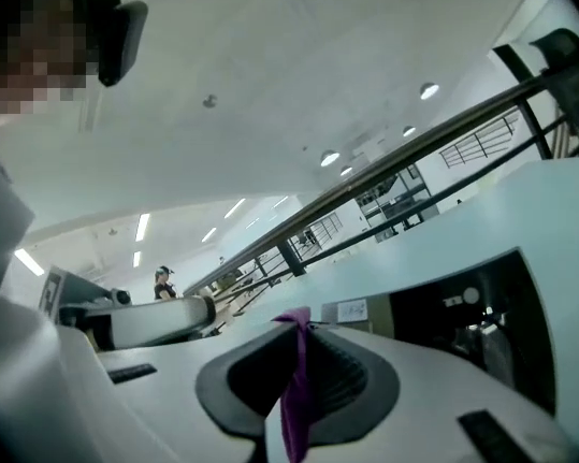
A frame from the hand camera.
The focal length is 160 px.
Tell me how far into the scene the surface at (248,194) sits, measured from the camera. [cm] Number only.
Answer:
366.4
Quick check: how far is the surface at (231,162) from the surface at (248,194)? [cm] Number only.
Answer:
82.2
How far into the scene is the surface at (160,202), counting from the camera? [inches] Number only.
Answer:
78.8
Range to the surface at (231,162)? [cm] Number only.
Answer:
310.8
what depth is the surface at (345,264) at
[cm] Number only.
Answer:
54.4
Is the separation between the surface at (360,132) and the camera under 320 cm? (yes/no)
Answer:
No
